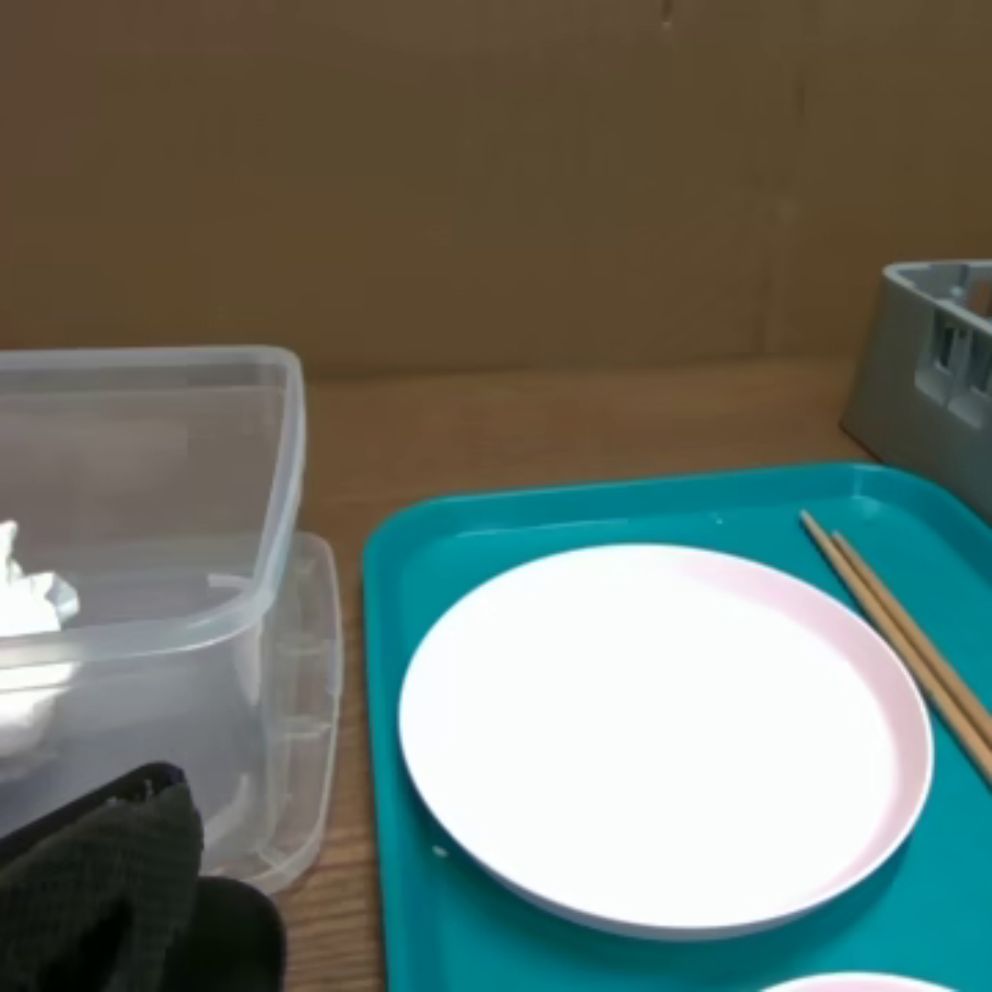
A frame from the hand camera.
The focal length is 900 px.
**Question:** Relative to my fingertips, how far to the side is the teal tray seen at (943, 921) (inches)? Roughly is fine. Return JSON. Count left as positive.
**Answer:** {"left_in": -4}

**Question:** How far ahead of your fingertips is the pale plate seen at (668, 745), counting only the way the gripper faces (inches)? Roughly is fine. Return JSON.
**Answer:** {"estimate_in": 7}

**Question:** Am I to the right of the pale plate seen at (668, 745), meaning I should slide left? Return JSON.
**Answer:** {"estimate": false}

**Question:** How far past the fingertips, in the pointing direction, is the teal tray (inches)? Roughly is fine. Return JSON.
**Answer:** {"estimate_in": 5}

